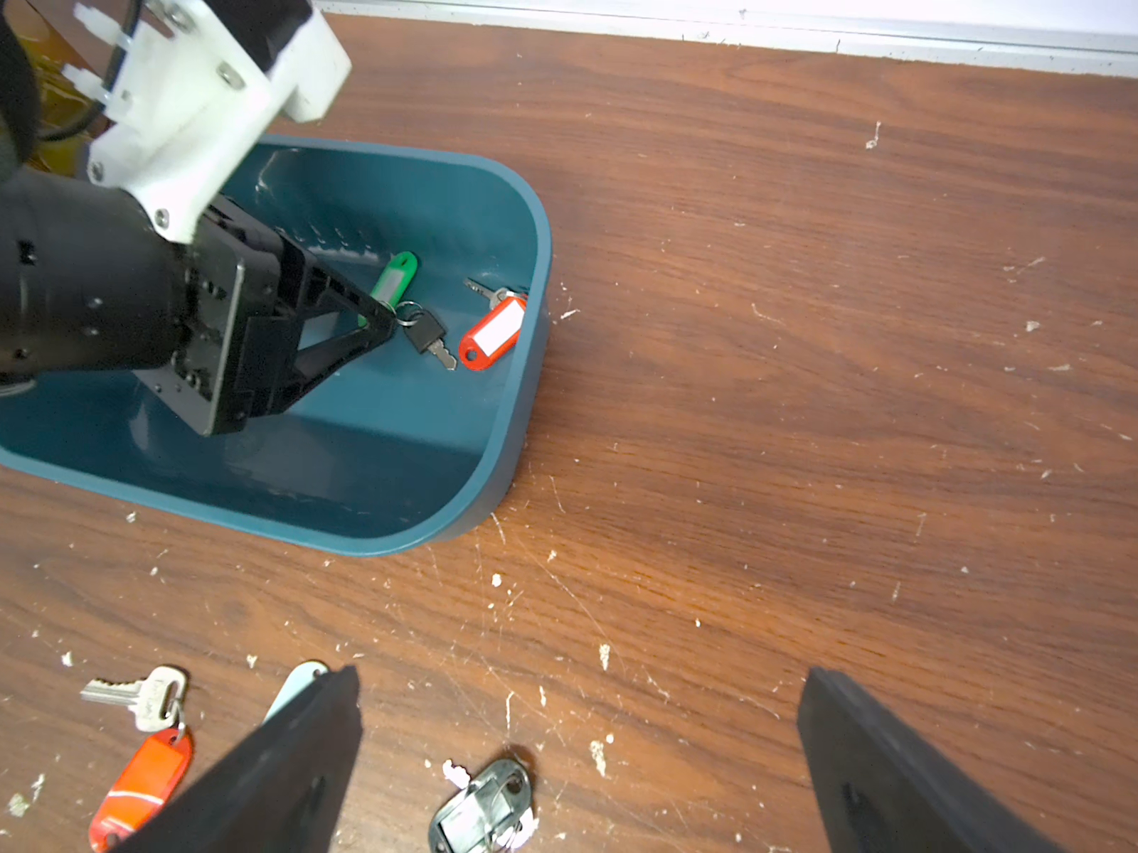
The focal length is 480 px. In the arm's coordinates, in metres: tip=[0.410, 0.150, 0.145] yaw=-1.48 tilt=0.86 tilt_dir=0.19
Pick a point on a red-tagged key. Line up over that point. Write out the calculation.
Red-tagged key: pixel (143, 789)
Where the gripper would land: (588, 666)
Gap right in the image ≈ -0.198 m
Gap up in the image ≈ -0.049 m
Image right, in the arm's axes = (cos(yaw), sin(yaw)) = (cos(-1.48), sin(-1.48)) = (0.091, -0.996)
Image up, in the arm's axes = (-sin(yaw), cos(yaw)) = (0.996, 0.091)
Move = gap right × image right + gap up × image up = -0.198 × (0.091, -0.996) + (-0.049) × (0.996, 0.091) = (-0.067, 0.193) m
New position = tip + move = (0.410, 0.150) + (-0.067, 0.193) = (0.343, 0.343) m
Length of the move = √((-0.067)² + 0.193²) = 0.204 m
Lined up before moving (within 0.02 m)? 0.204 ≥ 0.02, so no
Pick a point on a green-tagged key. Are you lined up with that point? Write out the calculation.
Green-tagged key: pixel (399, 271)
Where the gripper would land: (588, 666)
Gap right in the image ≈ -0.104 m
Gap up in the image ≈ 0.190 m
Image right, in the arm's axes = (cos(yaw), sin(yaw)) = (cos(-1.48), sin(-1.48)) = (0.091, -0.996)
Image up, in the arm's axes = (-sin(yaw), cos(yaw)) = (0.996, 0.091)
Move = gap right × image right + gap up × image up = -0.104 × (0.091, -0.996) + 0.190 × (0.996, 0.091) = (0.180, 0.121) m
New position = tip + move = (0.410, 0.150) + (0.180, 0.121) = (0.590, 0.271) m
Length of the move = √(0.180² + 0.121²) = 0.217 m
Lined up (within 0.02 m)? 0.217 ≥ 0.02, so no
